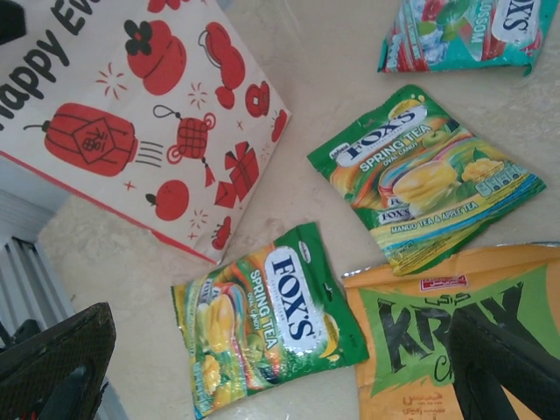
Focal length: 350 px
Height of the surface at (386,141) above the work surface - 1 inch.
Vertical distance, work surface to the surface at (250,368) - 1 inch.
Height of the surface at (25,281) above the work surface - 0 inches.
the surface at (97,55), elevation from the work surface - 9 inches.
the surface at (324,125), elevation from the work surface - 0 inches.
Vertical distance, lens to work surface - 12 inches.
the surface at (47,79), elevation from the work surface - 9 inches.
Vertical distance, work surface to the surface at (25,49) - 10 inches.
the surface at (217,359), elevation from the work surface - 1 inch.
